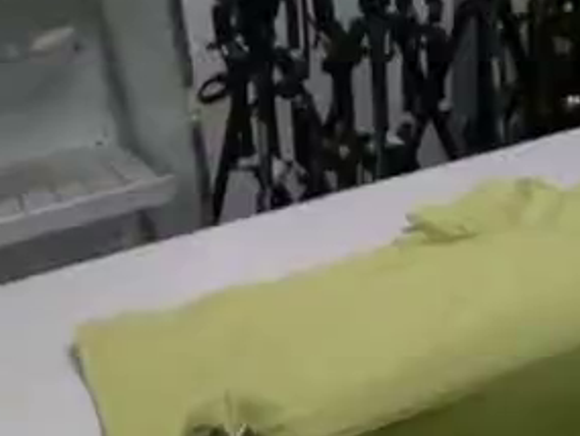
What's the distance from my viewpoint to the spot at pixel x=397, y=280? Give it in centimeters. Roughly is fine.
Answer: 49 cm
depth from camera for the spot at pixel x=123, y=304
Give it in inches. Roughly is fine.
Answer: 20 in
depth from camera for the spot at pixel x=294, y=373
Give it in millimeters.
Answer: 380 mm
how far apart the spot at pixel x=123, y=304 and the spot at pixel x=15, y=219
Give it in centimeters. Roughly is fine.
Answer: 56 cm
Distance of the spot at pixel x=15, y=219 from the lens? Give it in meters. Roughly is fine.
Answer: 0.98 m
